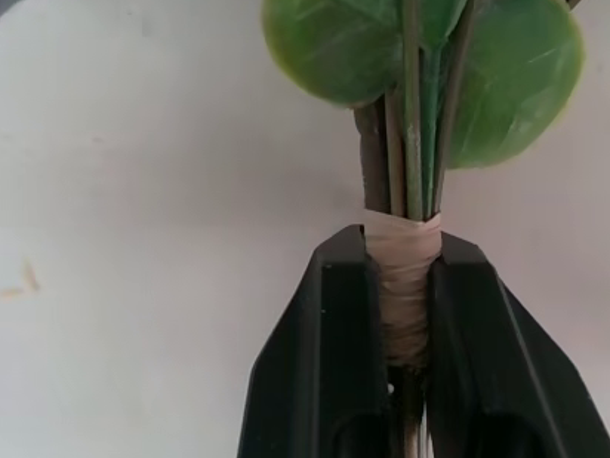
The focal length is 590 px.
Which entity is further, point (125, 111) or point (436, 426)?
point (125, 111)

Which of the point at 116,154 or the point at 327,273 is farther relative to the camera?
the point at 116,154

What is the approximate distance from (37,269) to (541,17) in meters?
0.10

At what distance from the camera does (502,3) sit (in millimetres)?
78

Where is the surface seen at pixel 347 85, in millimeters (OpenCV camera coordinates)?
(6, -19, 78)

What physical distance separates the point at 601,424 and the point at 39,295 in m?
0.10

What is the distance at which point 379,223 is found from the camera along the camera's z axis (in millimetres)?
83

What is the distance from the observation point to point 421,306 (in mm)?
82

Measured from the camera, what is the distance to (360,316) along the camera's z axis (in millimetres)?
71

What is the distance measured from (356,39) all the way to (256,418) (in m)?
0.05

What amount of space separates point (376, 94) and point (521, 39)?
0.84 inches

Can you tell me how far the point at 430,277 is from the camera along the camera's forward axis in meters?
0.08

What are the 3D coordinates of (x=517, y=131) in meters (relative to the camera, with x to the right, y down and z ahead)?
(0.030, -0.014, 0.080)

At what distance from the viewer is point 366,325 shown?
0.229ft

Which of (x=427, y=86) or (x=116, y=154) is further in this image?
(x=116, y=154)

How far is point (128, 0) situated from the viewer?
10.2 cm

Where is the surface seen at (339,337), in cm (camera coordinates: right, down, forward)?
(0.4, 1.3, 6.8)

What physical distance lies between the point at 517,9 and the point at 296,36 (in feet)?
0.10

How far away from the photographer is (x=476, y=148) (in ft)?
0.27

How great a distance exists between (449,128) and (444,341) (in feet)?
0.09

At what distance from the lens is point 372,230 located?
0.08m
